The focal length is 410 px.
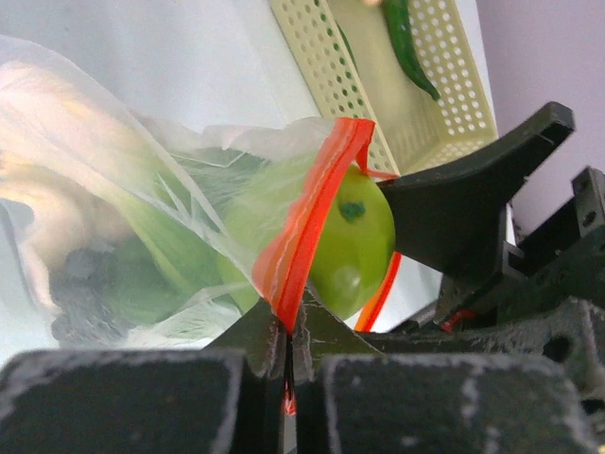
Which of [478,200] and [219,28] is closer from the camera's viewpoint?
[478,200]

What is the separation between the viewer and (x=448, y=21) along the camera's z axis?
1.679 feet

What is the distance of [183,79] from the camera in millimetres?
388

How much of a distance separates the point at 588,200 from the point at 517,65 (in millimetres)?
695

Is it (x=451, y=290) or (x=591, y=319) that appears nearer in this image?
(x=591, y=319)

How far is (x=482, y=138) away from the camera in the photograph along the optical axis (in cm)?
57.0

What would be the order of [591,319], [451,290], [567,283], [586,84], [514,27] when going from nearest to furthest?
1. [591,319]
2. [567,283]
3. [451,290]
4. [586,84]
5. [514,27]

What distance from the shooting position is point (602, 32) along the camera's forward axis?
0.62 m

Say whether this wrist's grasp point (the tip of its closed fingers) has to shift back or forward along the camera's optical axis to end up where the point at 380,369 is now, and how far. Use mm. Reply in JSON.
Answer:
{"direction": "back", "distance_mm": 116}

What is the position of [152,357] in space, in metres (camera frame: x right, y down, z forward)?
(-0.012, 0.011, 0.033)

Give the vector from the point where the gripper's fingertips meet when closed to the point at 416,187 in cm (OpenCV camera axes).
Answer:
(6.0, -3.9, 5.3)

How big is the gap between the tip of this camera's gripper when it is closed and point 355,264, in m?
0.03

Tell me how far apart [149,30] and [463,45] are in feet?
1.25

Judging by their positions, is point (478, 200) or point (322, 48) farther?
point (322, 48)

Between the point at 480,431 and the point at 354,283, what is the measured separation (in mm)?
139

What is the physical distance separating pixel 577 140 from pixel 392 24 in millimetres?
399

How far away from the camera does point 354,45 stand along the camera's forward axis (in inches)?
20.28

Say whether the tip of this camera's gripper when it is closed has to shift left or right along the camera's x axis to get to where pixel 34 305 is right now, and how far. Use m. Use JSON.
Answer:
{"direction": "left", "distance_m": 0.209}

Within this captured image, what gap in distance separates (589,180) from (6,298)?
1.235 feet

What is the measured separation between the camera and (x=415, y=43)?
0.56 meters

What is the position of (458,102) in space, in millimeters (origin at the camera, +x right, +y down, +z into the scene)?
(215, -172, 564)

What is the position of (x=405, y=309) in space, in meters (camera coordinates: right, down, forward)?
(0.144, 0.117, 0.574)

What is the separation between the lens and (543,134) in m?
0.17

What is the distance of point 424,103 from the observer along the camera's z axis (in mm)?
592

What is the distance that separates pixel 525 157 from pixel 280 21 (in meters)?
0.36

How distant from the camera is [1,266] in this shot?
30.5 cm

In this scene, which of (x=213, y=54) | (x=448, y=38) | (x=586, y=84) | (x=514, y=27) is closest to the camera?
(x=213, y=54)
